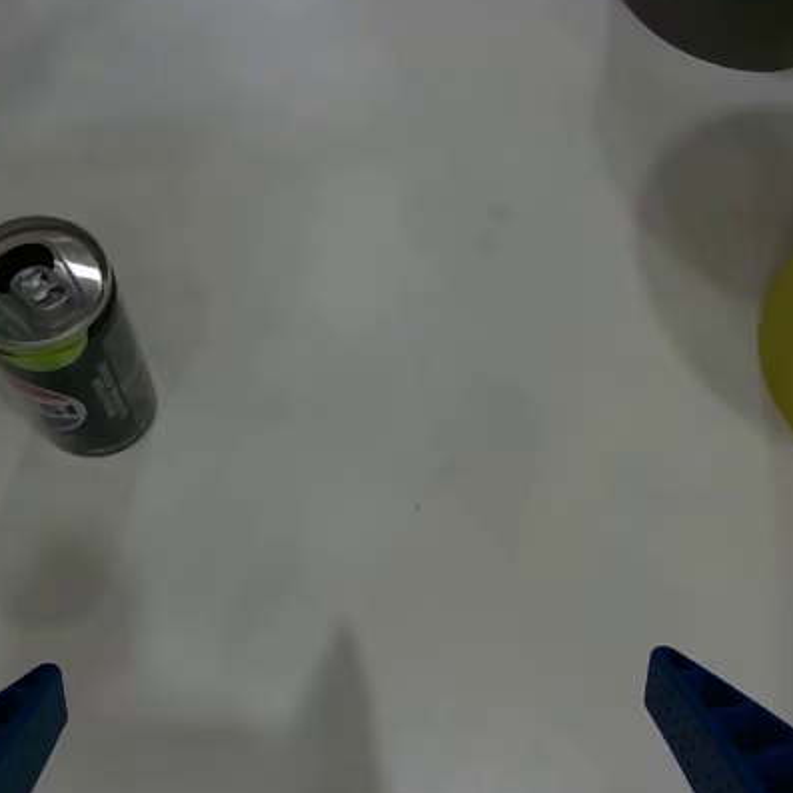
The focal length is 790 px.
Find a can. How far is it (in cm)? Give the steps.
Position in the image: (50, 312)
Edges: (6, 377), (116, 294)
Span in the image = √((116 - 6)² + (377 - 294)²) = 138 px
Physical span ≈ 4.8 cm
Distance = focal length × physical span / span in the image = 790 × 4.8 / 138 = 27.5 cm
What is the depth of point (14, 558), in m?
0.323
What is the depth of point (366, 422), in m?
0.360
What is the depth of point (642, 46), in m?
0.466
